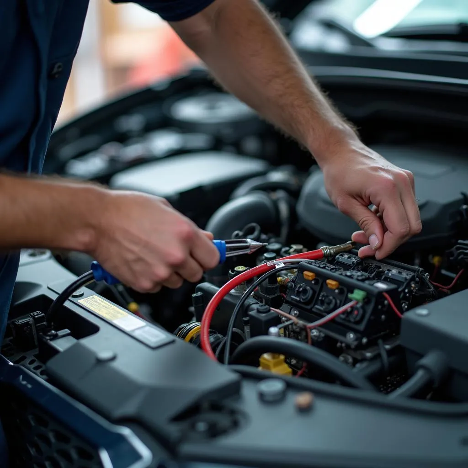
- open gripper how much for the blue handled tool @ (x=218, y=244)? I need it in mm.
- Just about 23 mm.
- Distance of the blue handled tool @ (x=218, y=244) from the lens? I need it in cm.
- Estimated at 82.8 cm.
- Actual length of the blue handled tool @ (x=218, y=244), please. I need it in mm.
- I make the blue handled tool @ (x=218, y=244) about 170 mm.
